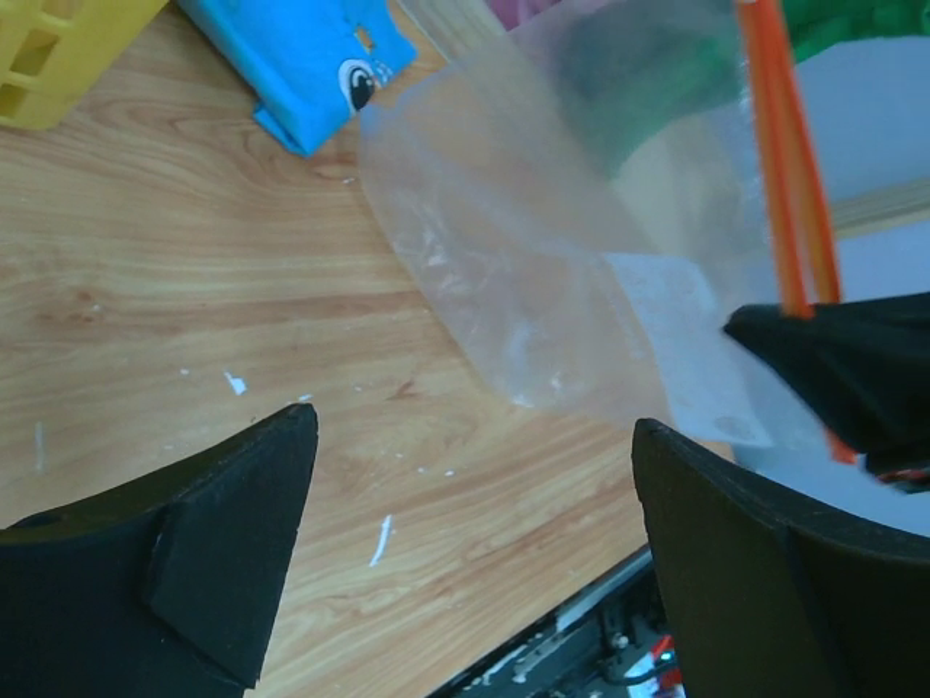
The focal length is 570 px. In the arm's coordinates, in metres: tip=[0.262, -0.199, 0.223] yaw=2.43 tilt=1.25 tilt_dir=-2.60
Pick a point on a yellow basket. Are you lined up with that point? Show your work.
Yellow basket: pixel (60, 44)
Where the gripper would land if lowered vertically: (199, 456)
Offset right in the picture: about -0.099 m
Offset up in the picture: about 0.133 m
Picture right, in the arm's axes = (cos(yaw), sin(yaw)) = (cos(2.43), sin(2.43)) = (-0.757, 0.653)
Picture up, in the arm's axes = (-sin(yaw), cos(yaw)) = (-0.653, -0.757)
Move = offset right * picture right + offset up * picture up = -0.099 * (-0.757, 0.653) + 0.133 * (-0.653, -0.757) = (-0.012, -0.165) m
Target = tip + move = (0.262, -0.199) + (-0.012, -0.165) = (0.250, -0.364) m
Length of the move = sqrt((-0.012)^2 + (-0.165)^2) = 0.165 m
Lined up (within 0.02 m)? 0.165 >= 0.02, so no
